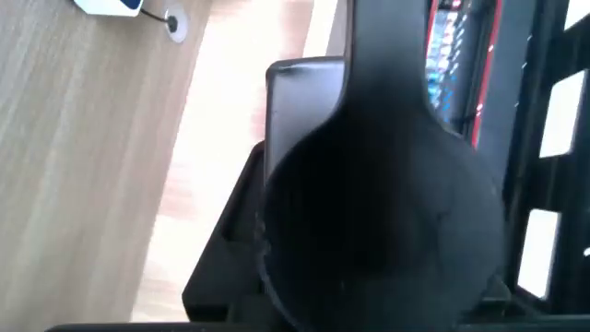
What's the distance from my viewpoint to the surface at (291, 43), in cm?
About 54.2cm
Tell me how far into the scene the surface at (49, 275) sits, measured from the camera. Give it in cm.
About 36.1cm
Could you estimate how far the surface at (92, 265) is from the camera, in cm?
About 42.3cm
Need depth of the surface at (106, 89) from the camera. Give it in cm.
About 38.0cm
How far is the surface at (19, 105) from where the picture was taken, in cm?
About 28.9cm
